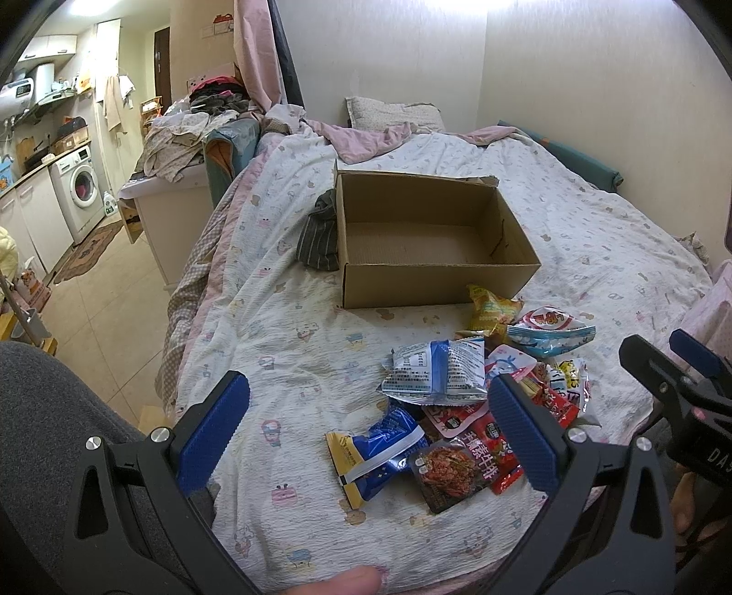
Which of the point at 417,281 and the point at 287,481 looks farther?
the point at 417,281

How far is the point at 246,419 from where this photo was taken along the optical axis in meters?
0.24

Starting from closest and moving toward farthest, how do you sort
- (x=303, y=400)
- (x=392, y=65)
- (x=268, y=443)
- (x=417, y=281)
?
(x=268, y=443) < (x=303, y=400) < (x=417, y=281) < (x=392, y=65)

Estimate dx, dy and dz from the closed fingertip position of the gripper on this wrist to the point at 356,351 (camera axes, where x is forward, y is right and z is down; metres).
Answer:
(0.189, -0.012, 0.031)

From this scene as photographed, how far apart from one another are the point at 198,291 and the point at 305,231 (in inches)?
8.14

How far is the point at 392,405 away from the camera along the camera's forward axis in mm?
244

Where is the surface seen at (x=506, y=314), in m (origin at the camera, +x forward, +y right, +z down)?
(0.316, 0.170, 0.025)

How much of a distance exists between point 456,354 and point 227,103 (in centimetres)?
106.3

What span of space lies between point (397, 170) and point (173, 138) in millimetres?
715

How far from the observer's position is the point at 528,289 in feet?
1.45

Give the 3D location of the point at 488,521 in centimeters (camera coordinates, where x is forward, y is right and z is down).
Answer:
(16.8, 10.5, 19.8)

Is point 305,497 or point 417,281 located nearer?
point 305,497

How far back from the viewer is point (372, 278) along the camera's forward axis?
0.33m

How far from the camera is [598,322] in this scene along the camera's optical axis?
33.1cm

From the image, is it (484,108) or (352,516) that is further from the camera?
(484,108)

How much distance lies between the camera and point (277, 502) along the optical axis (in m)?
0.18

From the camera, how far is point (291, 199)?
54.5 cm

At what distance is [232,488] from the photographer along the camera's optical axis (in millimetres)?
184

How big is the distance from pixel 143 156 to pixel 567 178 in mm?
1594

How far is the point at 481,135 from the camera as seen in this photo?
47.21 inches

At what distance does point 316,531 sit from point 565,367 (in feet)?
0.91

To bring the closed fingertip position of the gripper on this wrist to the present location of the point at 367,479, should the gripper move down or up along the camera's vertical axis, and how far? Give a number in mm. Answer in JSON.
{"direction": "down", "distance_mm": 119}

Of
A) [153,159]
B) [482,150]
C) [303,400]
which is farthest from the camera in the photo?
[482,150]

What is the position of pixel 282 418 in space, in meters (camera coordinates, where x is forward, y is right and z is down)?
(0.251, -0.084, 0.123)

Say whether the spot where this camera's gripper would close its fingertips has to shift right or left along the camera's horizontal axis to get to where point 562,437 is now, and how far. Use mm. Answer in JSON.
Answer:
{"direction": "right", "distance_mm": 59}

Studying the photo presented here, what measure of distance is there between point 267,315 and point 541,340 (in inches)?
13.57

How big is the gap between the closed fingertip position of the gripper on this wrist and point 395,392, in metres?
0.13
